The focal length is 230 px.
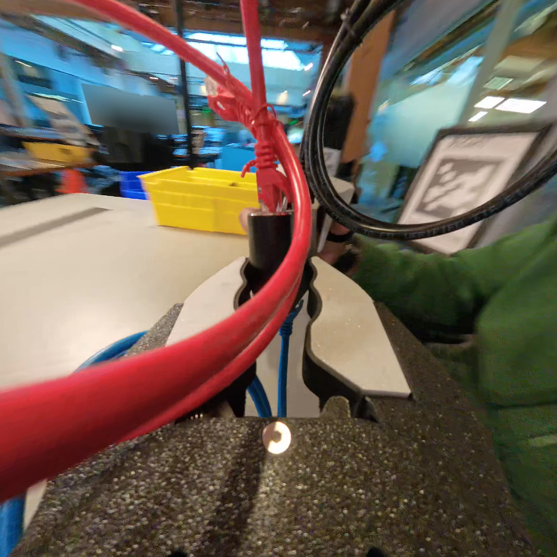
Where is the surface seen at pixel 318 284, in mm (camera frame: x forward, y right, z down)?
(103, 17, 3)

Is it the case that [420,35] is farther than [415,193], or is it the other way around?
[420,35]

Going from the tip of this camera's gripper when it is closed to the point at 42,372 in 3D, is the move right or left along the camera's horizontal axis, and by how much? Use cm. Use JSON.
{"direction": "left", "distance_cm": 20.4}

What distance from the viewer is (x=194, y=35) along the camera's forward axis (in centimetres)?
467.0

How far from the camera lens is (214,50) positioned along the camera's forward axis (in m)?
4.996

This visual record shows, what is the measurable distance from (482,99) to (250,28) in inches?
140.74

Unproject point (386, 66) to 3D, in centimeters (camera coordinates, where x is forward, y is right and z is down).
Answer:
(398.7, 184.4, -361.6)

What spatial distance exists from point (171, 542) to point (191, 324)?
0.054 metres

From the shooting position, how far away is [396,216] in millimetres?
719

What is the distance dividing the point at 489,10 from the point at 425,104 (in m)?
1.060

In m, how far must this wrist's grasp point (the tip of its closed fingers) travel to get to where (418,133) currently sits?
4.503

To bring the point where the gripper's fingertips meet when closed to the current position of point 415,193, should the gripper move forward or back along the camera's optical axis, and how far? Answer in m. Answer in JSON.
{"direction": "forward", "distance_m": 0.524}

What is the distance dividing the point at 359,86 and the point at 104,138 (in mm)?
1715

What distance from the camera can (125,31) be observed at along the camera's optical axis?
4.592m

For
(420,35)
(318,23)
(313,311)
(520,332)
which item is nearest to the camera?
(313,311)

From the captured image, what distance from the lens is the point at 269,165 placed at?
10.7 cm

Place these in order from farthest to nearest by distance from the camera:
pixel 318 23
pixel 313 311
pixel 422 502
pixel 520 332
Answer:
pixel 318 23, pixel 520 332, pixel 313 311, pixel 422 502

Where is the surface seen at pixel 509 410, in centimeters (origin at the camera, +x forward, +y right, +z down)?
(23.0, 22.7, 12.9)

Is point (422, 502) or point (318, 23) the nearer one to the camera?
point (422, 502)

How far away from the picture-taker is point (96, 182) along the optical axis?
7.627ft

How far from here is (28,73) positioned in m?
4.506

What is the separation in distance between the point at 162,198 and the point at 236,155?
562 mm

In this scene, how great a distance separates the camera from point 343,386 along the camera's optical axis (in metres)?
0.064

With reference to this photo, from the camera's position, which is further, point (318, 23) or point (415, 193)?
point (318, 23)

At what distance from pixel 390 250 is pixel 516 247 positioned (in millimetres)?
147

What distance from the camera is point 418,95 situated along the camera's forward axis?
139.06 inches

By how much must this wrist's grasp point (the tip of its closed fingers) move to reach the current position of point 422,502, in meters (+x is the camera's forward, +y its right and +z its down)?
(-0.102, 0.026, 0.050)
